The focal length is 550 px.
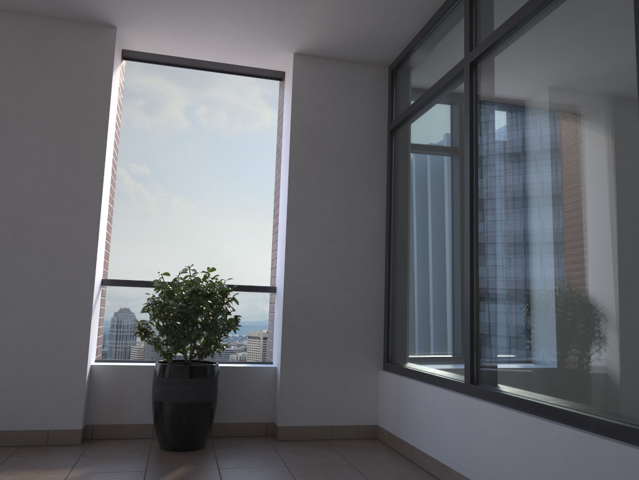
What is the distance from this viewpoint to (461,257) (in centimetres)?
316

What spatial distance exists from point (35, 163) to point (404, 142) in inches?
102

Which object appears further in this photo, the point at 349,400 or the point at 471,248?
the point at 349,400

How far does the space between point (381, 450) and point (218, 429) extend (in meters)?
1.17

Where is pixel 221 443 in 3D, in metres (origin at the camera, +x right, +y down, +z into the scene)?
(-0.67, 1.39, 3.80)

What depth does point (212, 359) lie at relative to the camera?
421cm

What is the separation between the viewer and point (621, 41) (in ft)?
6.80

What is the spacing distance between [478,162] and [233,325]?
1853 mm

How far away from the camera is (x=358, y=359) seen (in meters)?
4.14

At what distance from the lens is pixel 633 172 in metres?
1.97

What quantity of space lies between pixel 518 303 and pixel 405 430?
144 centimetres

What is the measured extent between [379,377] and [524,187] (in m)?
2.06

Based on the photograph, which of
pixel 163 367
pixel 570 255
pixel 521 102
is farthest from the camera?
pixel 163 367

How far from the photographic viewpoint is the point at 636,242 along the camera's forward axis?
194 cm

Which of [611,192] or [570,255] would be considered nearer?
[611,192]

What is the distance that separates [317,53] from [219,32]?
2.51ft

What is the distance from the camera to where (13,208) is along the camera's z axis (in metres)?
3.69

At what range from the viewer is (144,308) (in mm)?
3541

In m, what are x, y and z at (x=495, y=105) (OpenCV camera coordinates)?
(0.93, -0.71, 2.91)

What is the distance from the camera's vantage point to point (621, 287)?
1997 millimetres

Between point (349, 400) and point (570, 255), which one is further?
point (349, 400)

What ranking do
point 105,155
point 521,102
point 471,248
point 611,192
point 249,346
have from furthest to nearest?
point 249,346 > point 105,155 > point 471,248 > point 521,102 > point 611,192

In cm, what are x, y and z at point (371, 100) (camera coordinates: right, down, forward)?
(42, -111, 441)
